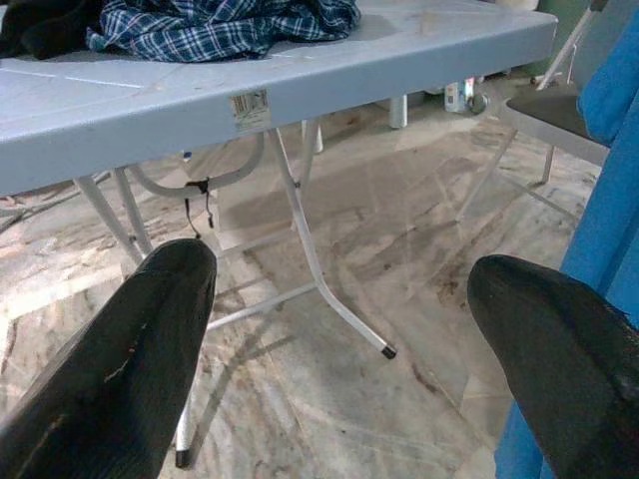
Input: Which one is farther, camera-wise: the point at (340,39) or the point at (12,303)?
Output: the point at (12,303)
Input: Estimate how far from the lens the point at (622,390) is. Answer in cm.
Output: 5.8 centimeters
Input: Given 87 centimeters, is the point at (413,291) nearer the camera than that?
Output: no
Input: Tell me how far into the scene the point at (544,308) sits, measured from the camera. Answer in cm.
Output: 7.3 centimeters
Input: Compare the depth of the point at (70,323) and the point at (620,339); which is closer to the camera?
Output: the point at (620,339)
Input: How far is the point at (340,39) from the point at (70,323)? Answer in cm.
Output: 105.8 centimeters
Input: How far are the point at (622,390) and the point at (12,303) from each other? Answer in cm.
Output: 145.2 centimeters
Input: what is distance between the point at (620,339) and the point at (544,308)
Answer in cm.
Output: 1.3 centimeters
